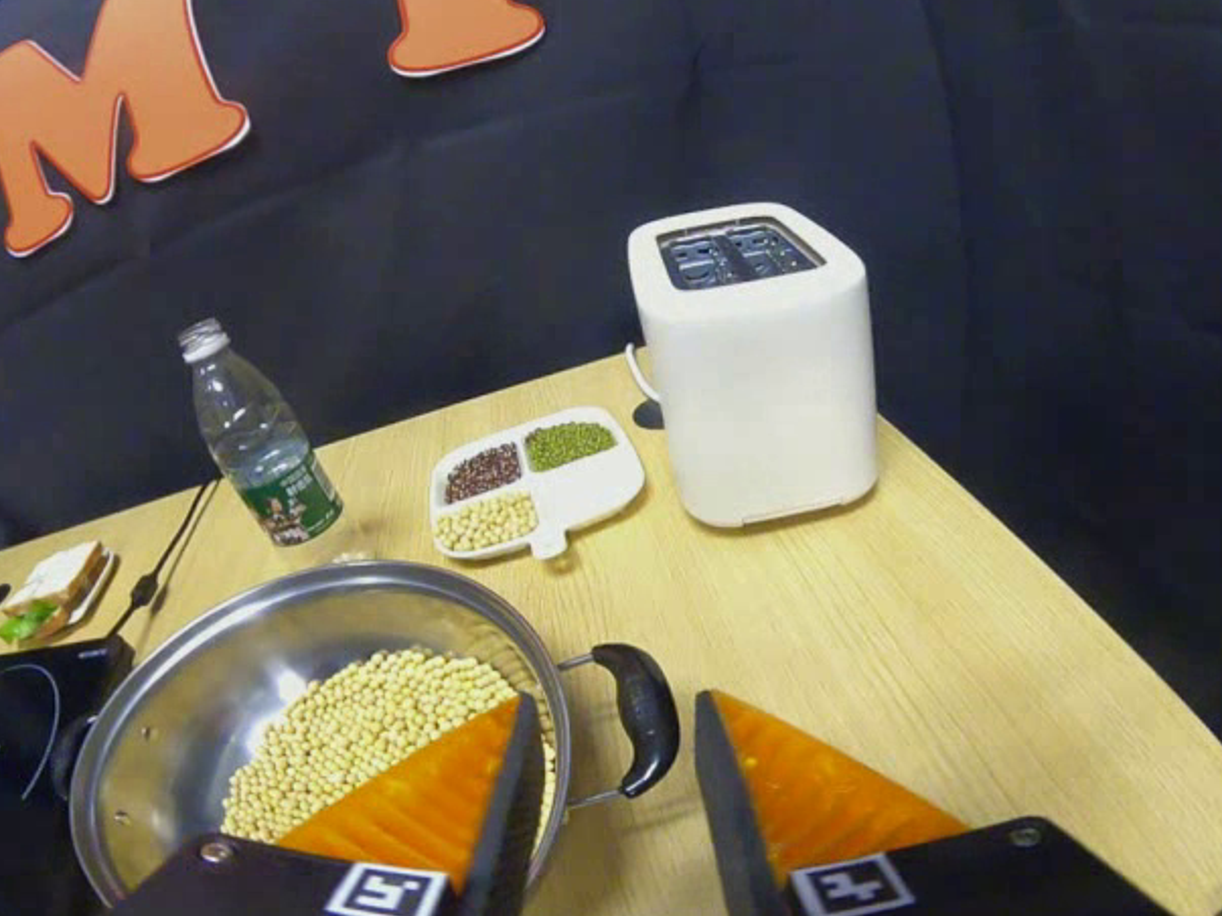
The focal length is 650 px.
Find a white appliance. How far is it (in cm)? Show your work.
Position in the image: (742, 276)
Opposite edges: (651, 381), (869, 339)
Span in pixels = √((869 − 651)² + (381 − 339)²) = 222 px
Actual span ≈ 11.7 cm
Distance from the camera = focal length × actual span ÷ span in pixels = 650 × 11.7 ÷ 222 = 34.3 cm
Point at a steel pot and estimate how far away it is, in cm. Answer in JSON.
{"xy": [148, 756], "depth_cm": 23.4}
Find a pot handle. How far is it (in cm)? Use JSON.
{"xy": [645, 702], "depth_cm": 19.8}
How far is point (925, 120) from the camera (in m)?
0.66
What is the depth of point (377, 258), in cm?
64.8
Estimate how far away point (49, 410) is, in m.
0.60
